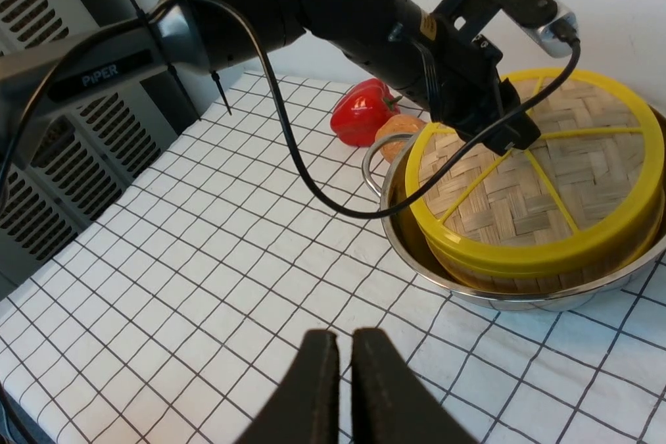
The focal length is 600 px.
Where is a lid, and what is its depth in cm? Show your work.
Position in the image: (524, 211)
Edge pixels: (459, 262), (653, 116)
Size in pixels = √((653 − 459)² + (262 − 116)²) = 243 px
True size ≈ 20.5 cm
Depth = focal length × true size ÷ size in pixels = 600 × 20.5 ÷ 243 = 50.6 cm
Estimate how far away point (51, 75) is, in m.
0.334
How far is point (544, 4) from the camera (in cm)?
39.0
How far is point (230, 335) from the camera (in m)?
0.674
